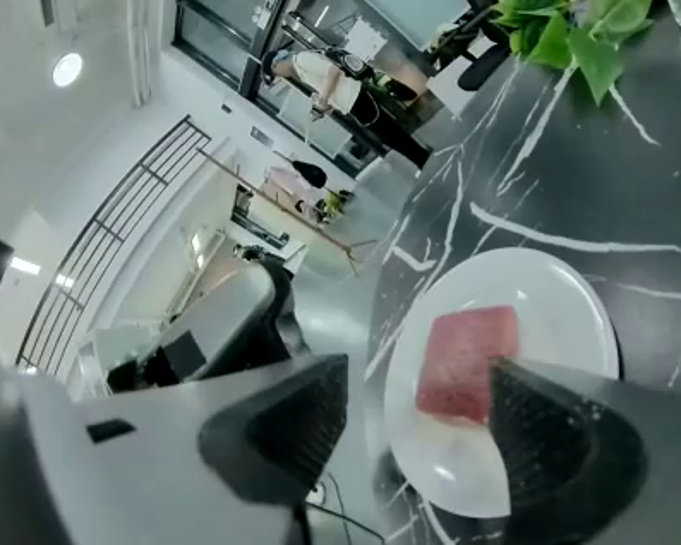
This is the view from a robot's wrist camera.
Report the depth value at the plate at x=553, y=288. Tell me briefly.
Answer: Estimated at 0.1 m.
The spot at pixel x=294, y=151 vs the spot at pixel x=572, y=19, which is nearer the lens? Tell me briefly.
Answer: Should be the spot at pixel x=572, y=19.
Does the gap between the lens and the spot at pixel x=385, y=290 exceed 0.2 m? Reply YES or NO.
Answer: YES
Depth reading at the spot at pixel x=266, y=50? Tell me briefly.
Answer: Maybe 3.0 m.
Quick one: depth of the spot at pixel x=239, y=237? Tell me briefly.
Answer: That's 5.3 m.
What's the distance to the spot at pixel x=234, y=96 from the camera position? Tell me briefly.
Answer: The spot at pixel x=234, y=96 sits about 3.8 m away.
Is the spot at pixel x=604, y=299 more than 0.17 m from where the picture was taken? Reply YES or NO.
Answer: NO
